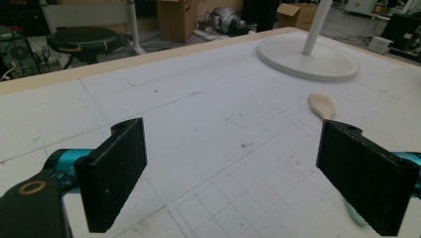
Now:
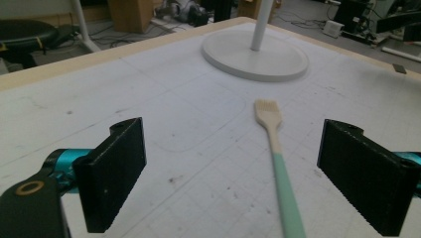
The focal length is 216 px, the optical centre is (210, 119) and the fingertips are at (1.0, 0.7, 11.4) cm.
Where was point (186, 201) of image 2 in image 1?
[257, 162]
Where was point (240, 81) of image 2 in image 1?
[294, 79]
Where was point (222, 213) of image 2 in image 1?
[288, 173]
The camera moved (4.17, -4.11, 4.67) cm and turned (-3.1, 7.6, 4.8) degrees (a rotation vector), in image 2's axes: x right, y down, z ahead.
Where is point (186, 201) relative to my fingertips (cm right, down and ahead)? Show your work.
Same point in image 1: (257, 162)
Lens distortion: small
With the camera's turn undone = (257, 162) rotated by (3.1, -7.6, -4.8) degrees = (230, 146)
Parallax in y = 146 - 201 = -55 px
Pixels from centre = 146 - 119 = 27 px
Depth = (focal length * move down - pixels from centre * move ahead) / parallax = (216 * (-4.11) - 27 * 4.67) / (-55) = (-887.76 - 126.09) / (-55) = -1013.85 / (-55) = 18.4 cm
Right of the camera = (x - centre x) * depth / focal length = (186 - 210) * 18.4 / 216 = -2.0 cm
Down from the camera = (y - centre y) * depth / focal length = (201 - 119) * 18.4 / 216 = 7.0 cm
From the fingertips = (right, down, depth) - fingertips = (-2.0, 7.0, 18.4) - (1.0, 0.7, 11.4) = (-3.0, 6.3, 7.0) cm
If I closed now, would that point be between the fingertips? no
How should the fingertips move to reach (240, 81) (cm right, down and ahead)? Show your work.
Same point in image 1: (294, 79)
Lens distortion: small
With the camera's turn undone = (294, 79) rotated by (3.1, -7.6, -4.8) degrees = (259, 63)
Parallax in x = 259 - 240 = 19 px
Pixels from centre = 259 - 210 = 49 px
Depth = (focal length * move right - pixels from centre * move ahead) / parallax = (216 * 4.17 - 49 * 4.67) / 19 = (900.72 - 228.83) / 19 = 671.89 / 19 = 35.4 cm
Right of the camera = (x - centre x) * depth / focal length = (240 - 210) * 35.4 / 216 = 4.9 cm
Down from the camera = (y - centre y) * depth / focal length = (81 - 119) * 35.4 / 216 = -6.2 cm
From the fingertips = (right, down, depth) - fingertips = (4.9, -6.2, 35.4) - (1.0, 0.7, 11.4) = (3.9, -6.9, 24.0) cm
If I closed now, would that point be between the fingertips? no
